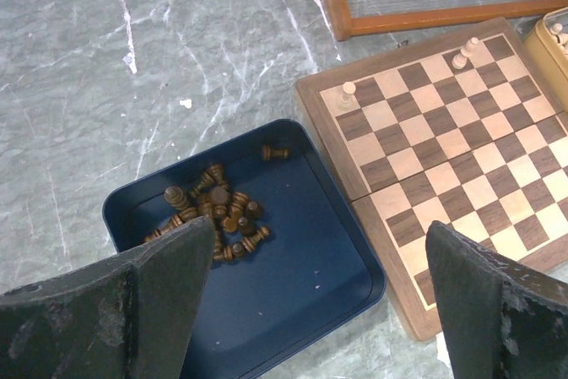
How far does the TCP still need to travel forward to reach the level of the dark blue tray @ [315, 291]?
The forward offset of the dark blue tray @ [315, 291] from the gripper's fingertips along the gripper's pointing direction is 5.9 centimeters.
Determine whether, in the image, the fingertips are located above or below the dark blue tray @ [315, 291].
In the image, the fingertips are above the dark blue tray @ [315, 291].
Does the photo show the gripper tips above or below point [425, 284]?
In the photo, the gripper tips are above point [425, 284].
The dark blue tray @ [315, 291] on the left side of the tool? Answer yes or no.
yes
